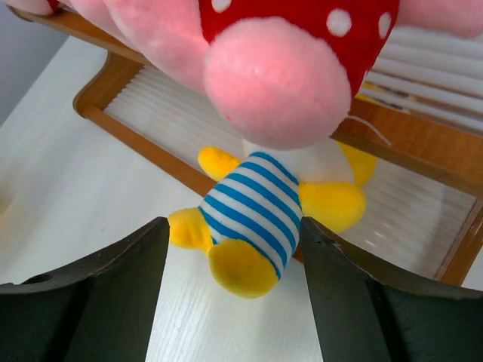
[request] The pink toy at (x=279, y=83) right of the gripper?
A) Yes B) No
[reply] A
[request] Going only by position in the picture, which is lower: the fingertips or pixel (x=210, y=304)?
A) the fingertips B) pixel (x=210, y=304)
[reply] B
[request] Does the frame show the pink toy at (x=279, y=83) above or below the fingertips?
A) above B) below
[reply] A
